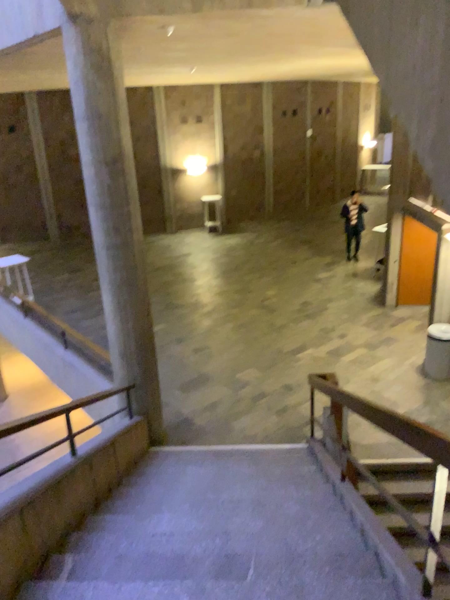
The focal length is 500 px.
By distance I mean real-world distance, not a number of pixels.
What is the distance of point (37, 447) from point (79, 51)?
354cm

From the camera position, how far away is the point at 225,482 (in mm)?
4125

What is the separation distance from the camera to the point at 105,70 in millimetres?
4824

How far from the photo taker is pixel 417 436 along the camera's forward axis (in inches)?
88.5

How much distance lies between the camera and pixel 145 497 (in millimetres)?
3859

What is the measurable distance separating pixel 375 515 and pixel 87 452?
204 cm

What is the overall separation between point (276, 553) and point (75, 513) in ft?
4.67

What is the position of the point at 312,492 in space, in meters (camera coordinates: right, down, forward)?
(0.69, 1.56, 3.92)

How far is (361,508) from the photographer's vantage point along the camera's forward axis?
3.33m

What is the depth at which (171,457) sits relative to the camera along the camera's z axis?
4969 mm

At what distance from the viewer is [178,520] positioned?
337cm

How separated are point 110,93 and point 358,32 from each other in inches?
94.8

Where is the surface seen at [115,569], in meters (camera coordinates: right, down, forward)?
(-0.58, 1.48, 2.67)

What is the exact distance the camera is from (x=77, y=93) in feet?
15.5

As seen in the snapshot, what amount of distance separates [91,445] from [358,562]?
2093mm

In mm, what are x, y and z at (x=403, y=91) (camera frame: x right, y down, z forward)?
(1031, -1163, 2869)

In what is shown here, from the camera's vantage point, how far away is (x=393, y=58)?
2.95 m
